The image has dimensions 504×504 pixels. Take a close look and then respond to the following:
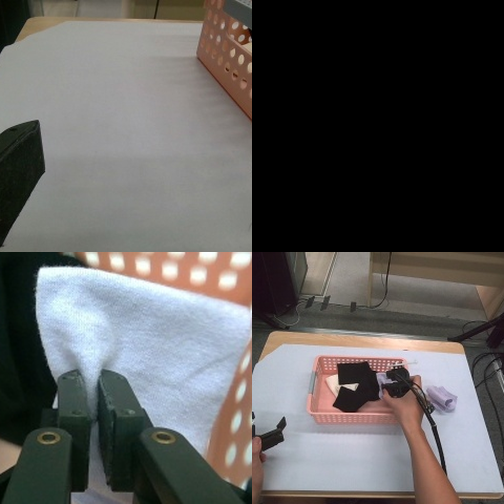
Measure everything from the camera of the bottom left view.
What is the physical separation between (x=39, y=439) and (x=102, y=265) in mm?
123

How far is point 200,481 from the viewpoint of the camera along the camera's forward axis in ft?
0.200

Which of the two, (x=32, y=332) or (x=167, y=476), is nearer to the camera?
(x=167, y=476)

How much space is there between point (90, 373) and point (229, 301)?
0.094m

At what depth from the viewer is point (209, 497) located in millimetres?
57

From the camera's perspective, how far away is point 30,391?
0.440ft

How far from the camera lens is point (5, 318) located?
127mm

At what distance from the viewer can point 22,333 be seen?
0.408ft

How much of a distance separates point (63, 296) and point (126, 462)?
2.76 inches

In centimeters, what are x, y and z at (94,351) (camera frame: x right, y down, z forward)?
(-1.3, -1.1, 11.4)

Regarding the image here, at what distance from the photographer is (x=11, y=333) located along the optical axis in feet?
0.417

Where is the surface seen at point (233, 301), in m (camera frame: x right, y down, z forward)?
(0.056, -0.041, 0.164)

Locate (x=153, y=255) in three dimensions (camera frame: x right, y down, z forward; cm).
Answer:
(1.3, -6.3, 15.0)

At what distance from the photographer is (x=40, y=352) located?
128 mm

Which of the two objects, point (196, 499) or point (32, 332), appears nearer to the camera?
point (196, 499)

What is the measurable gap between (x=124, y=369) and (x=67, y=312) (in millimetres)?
34

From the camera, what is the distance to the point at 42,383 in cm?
13.4

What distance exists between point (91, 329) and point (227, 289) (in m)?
0.083

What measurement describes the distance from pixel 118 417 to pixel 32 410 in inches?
2.75

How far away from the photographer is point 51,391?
13.8 cm
